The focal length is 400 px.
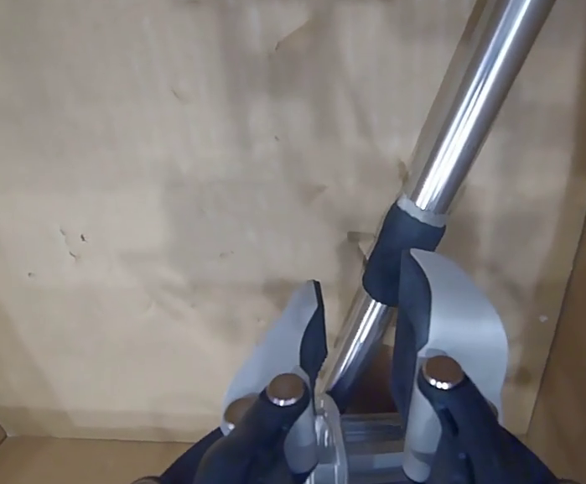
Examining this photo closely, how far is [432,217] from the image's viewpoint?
0.144 meters

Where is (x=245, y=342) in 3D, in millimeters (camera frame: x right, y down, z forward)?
(-25, 53, 213)

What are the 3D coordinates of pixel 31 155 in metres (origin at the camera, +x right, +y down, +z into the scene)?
(-0.106, -0.034, 0.189)

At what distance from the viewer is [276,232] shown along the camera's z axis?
186mm

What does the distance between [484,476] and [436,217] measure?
3.82 inches

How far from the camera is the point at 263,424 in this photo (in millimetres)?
80

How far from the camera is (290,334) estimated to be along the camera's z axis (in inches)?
4.31

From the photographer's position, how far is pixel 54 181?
192mm

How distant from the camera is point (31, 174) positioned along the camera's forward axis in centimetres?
19.3

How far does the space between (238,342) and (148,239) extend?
0.065 m

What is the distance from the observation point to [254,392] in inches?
3.71

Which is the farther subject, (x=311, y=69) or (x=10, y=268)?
(x=10, y=268)

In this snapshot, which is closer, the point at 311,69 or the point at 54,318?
the point at 311,69

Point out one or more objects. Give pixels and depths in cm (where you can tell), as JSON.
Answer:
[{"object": "cardboard floor", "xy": [101, 115], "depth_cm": 17.7}, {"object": "polished metal rod", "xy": [489, 39]}, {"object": "black collar", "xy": [387, 241], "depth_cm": 15.2}]

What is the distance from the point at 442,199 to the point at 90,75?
0.139m

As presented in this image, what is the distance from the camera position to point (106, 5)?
0.159 m
